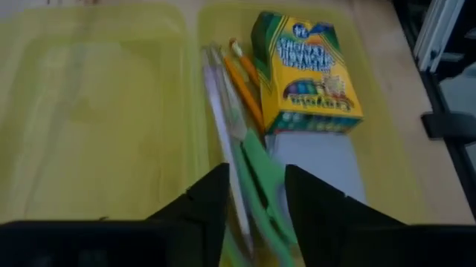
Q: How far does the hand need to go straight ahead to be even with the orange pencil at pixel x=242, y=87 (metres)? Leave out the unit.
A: 0.097
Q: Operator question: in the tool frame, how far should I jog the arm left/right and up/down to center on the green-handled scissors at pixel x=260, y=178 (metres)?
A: right: 0.004 and down: 0.025
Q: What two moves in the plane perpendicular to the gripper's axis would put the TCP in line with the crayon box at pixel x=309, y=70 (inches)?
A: right: 1.7 and up: 1.5
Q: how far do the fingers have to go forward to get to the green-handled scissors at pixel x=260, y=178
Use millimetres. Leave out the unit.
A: 43
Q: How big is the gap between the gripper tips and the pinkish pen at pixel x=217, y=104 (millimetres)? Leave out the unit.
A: 83
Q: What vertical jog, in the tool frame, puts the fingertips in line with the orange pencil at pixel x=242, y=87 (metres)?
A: up: 0.027
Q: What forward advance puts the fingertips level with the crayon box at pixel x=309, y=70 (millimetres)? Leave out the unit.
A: 98
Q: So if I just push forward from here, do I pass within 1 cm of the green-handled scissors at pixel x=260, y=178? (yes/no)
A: no
